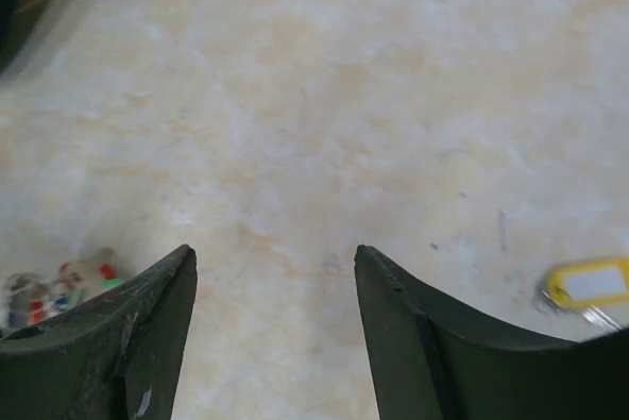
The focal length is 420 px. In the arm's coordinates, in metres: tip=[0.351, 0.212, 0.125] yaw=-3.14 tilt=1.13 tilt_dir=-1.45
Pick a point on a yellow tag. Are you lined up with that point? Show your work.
Yellow tag: at (580, 286)
Spot straight below the gripper: (324, 273)
Offset right in the picture ~ 0.140 m
Offset up in the picture ~ -0.008 m
Picture right, in the arm's axes = (cos(yaw), sin(yaw)) = (cos(-3.14), sin(-3.14)) = (-1.000, -0.002)
Picture up, in the arm's axes = (-sin(yaw), cos(yaw)) = (0.002, -1.000)
Move = offset right * picture right + offset up * picture up = 0.140 * (-1.000, -0.002) + (-0.008) * (0.002, -1.000) = (-0.140, 0.008) m
Target = tip + move = (0.351, 0.212) + (-0.140, 0.008) = (0.211, 0.220) m
Distance to move = sqrt((-0.140)**2 + 0.008**2) = 0.140 m
Lined up (within 0.02 m)? 0.140 >= 0.02, so no
